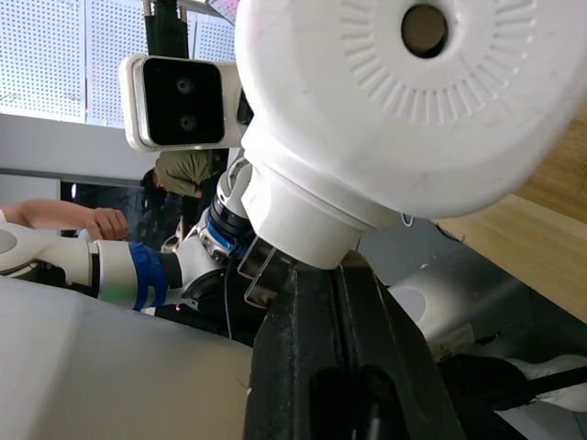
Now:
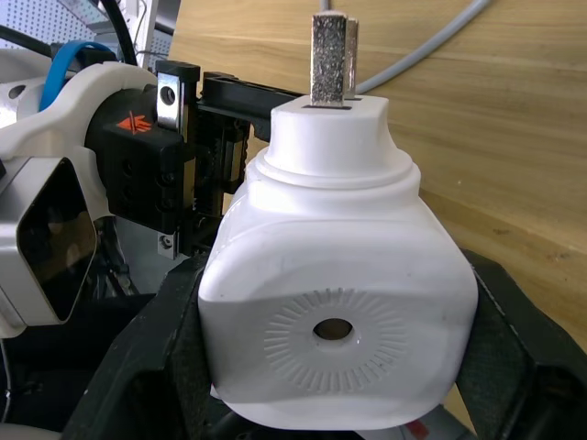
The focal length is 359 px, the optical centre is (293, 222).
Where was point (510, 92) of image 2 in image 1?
out of view
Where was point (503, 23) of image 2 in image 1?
out of view
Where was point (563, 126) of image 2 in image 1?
out of view
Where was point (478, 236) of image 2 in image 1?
out of view
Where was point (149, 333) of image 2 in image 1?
on the gripper
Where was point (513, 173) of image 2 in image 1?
out of view
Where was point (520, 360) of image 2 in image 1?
on the gripper
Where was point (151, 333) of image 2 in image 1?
on the gripper
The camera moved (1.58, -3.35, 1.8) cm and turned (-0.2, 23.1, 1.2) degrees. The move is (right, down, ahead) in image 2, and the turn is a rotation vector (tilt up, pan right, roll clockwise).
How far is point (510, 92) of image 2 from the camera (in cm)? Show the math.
Match in image 1: out of view, so can't triangulate
Depth ≈ 20.2 cm
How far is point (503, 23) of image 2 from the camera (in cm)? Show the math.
Match in image 1: out of view, so can't triangulate
Depth ≈ 20.3 cm
